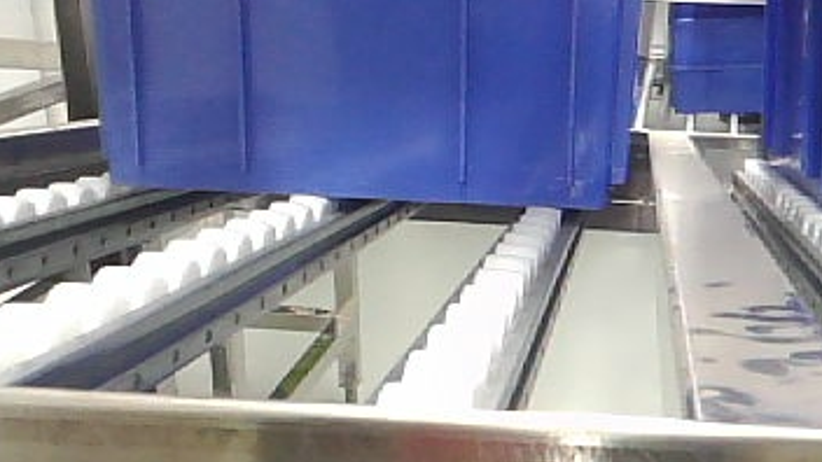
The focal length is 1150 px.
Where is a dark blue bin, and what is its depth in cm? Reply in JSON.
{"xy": [332, 50], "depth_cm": 68.2}
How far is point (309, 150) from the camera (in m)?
0.719
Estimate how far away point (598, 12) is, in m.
0.678
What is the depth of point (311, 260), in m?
0.638
